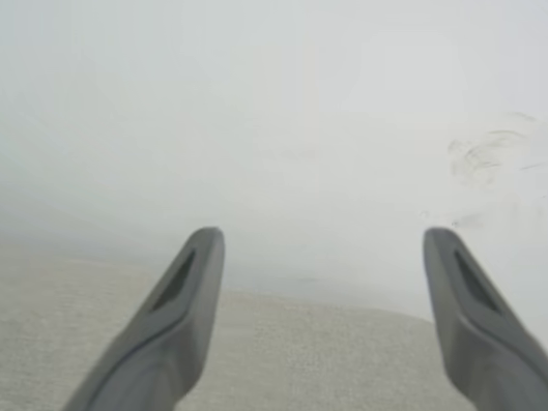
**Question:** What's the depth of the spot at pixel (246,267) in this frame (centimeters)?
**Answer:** About 62.9cm

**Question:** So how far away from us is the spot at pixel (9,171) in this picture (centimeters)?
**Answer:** About 57.1cm

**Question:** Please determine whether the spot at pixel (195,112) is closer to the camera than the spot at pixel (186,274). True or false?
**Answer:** False

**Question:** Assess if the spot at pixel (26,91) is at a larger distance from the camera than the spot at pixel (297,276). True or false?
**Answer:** False

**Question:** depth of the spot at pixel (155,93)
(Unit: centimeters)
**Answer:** About 52.6cm

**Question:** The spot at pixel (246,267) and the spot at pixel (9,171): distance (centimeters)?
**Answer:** About 28.1cm

